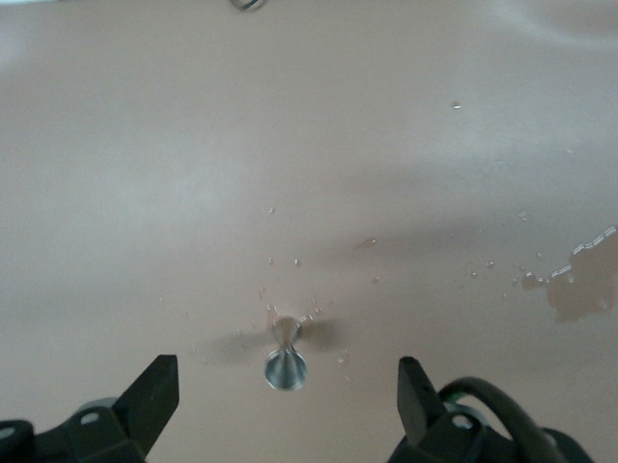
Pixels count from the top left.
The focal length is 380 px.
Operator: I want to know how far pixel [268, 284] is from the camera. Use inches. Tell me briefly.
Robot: From the lens, pixel [268, 284] is about 20in away.
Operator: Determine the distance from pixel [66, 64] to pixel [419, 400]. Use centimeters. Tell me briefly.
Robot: distance from pixel [66, 64] to pixel [419, 400] is roughly 56cm
